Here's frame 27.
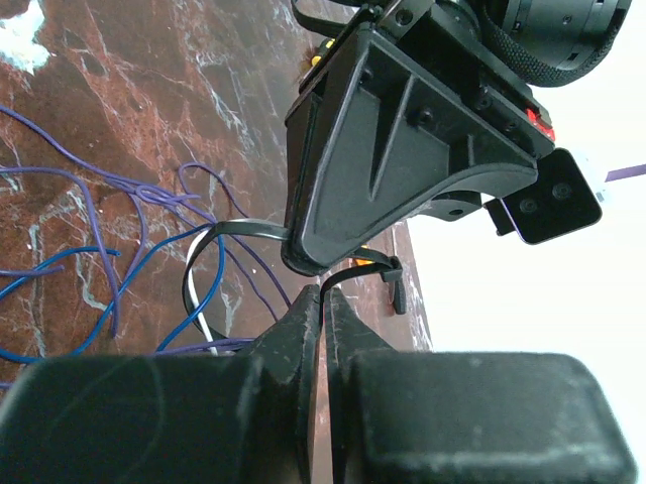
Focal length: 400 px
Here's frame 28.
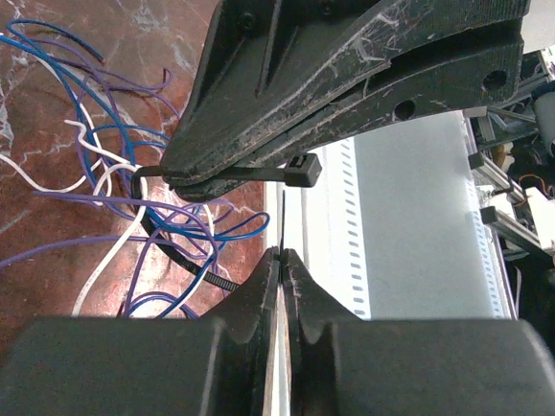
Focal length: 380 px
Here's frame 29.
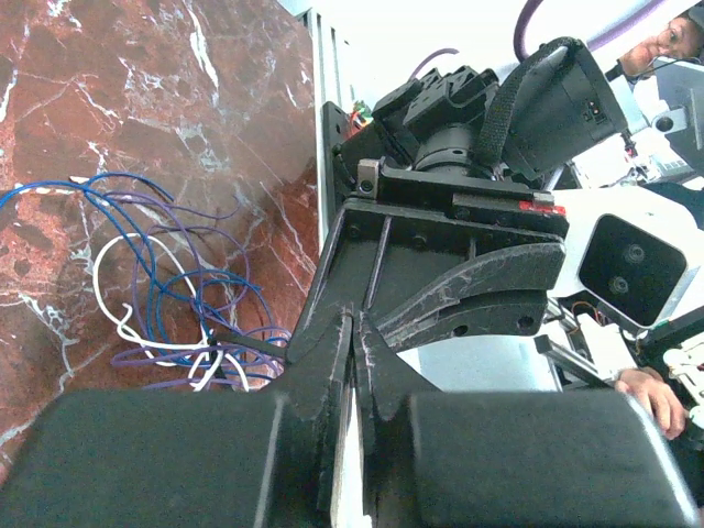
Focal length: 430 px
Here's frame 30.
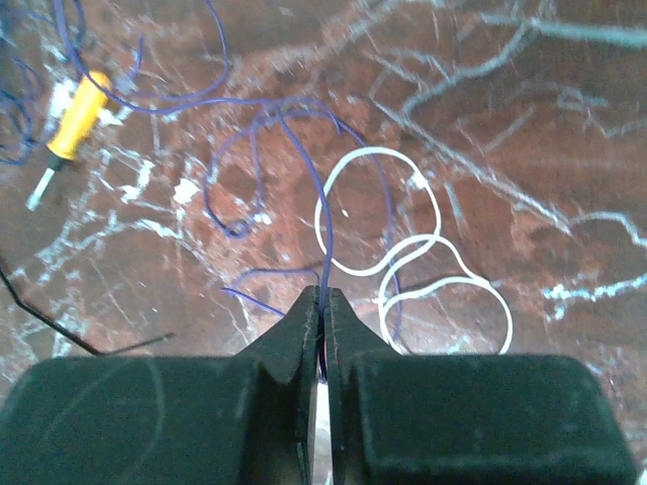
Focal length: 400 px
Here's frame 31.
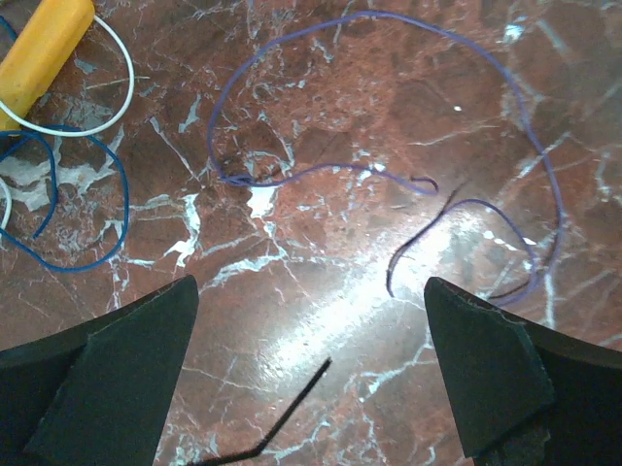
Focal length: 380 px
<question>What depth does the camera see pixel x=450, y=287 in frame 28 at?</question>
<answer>0.487 m</answer>
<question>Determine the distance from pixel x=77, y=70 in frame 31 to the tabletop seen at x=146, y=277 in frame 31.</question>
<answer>0.110 m</answer>
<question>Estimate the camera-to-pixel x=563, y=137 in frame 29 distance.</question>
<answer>0.242 m</answer>
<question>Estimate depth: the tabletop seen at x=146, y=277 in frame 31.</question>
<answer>0.214 m</answer>
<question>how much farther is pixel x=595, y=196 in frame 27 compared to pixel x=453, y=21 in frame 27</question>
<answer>0.039 m</answer>
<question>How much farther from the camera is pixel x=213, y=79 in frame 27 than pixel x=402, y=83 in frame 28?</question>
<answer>0.169 m</answer>
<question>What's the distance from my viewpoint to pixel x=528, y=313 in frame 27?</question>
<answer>0.654 m</answer>
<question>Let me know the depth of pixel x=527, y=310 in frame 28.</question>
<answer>0.853 m</answer>
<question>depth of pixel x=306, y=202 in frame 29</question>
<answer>0.408 m</answer>
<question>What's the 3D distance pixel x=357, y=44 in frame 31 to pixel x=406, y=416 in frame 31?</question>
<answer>0.249 m</answer>
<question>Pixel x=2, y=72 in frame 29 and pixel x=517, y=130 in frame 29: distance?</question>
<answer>0.293 m</answer>
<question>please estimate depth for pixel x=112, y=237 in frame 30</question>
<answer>0.325 m</answer>
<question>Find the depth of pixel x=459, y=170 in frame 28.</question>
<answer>0.649 m</answer>
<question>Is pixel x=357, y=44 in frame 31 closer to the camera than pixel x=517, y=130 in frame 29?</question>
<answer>yes</answer>
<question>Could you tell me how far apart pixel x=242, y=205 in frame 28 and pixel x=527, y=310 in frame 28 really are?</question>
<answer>0.862 m</answer>
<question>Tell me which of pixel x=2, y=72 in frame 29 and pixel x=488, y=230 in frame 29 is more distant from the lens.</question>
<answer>pixel x=2, y=72 in frame 29</answer>
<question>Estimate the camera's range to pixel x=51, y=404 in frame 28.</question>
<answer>0.030 m</answer>
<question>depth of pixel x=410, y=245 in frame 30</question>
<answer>0.254 m</answer>
